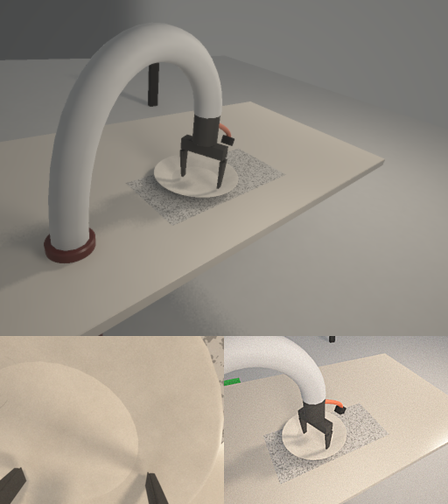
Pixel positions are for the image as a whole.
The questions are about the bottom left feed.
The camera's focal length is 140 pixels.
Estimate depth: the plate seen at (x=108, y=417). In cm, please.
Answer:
10 centimetres.
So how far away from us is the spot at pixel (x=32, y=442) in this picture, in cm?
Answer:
11 centimetres.
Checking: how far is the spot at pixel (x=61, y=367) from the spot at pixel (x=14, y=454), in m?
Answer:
0.09 metres.
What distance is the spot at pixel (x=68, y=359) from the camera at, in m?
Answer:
0.08 metres.
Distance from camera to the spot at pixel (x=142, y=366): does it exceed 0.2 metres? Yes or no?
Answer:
No.
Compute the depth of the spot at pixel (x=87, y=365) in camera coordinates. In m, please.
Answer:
0.08 metres.
